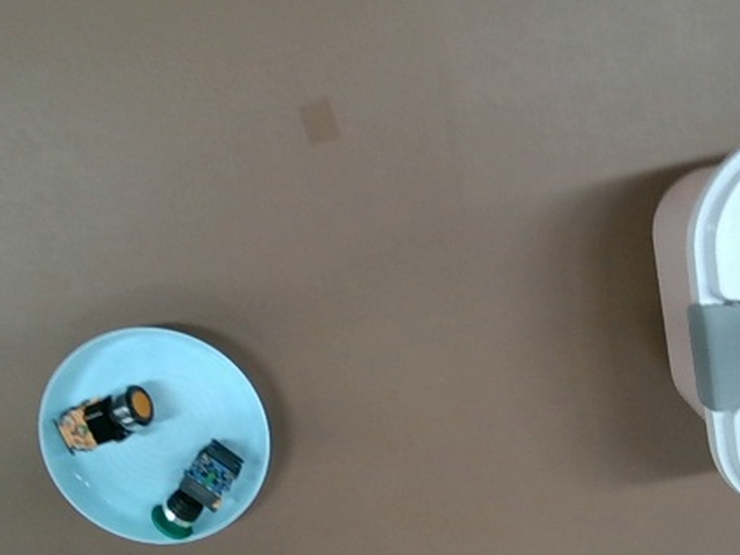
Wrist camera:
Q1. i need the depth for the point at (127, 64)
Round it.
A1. 52 cm.

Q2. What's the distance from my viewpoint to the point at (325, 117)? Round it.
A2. 52 cm.

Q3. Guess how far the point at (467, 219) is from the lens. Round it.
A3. 53 cm.

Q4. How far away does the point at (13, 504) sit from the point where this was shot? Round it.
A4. 58 cm.

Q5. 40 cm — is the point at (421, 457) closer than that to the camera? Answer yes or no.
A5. No.

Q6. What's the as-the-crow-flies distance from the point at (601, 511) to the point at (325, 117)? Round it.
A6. 40 cm.

